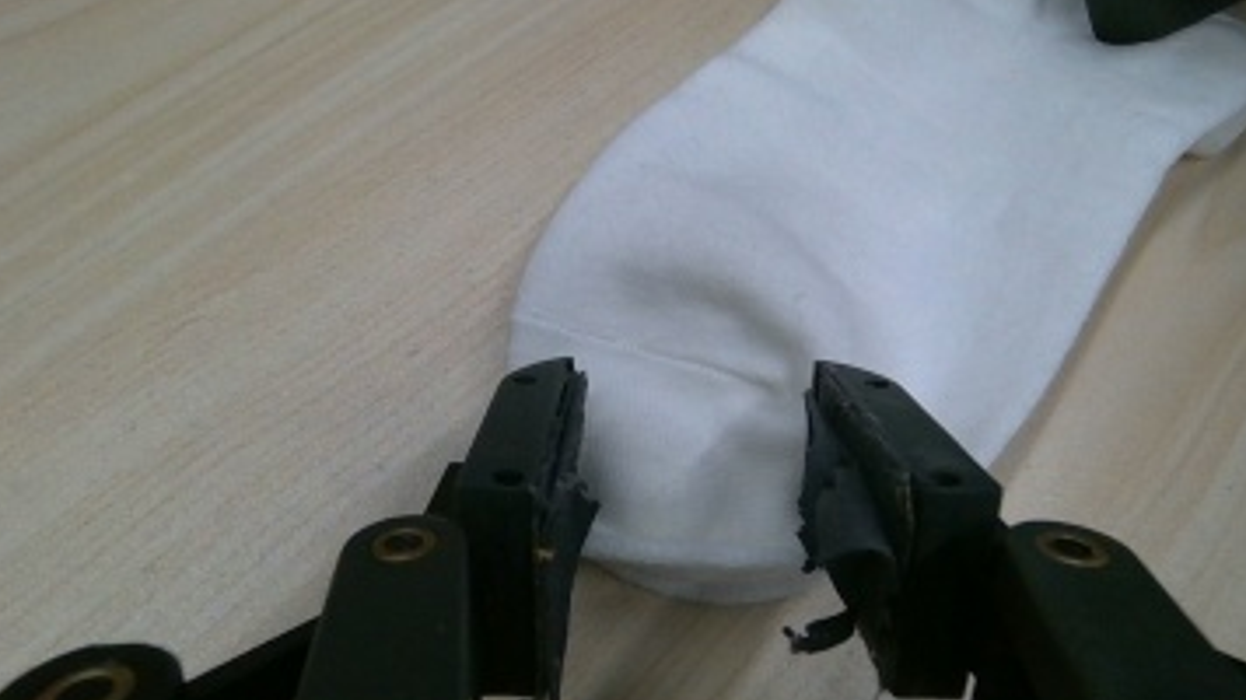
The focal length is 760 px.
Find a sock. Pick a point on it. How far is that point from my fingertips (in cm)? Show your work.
Where the fingertips would meet: pixel (695, 439), depth: about 11.4 cm
Sock: pixel (862, 204), depth: about 14.3 cm
Ahead = object depth - fingertip depth = 14.3 - 11.4 = 2.9 cm
Right of the fingertips: about 3.4 cm
Down from the fingertips: about -4.2 cm
Distance = sqrt(ahead^2 + right^2 + down^2) = sqrt(2.9^2 + 3.4^2 + (-4.2)^2) = 6.1 cm
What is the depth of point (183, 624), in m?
0.101
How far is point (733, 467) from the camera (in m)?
0.101
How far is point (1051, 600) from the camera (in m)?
0.062
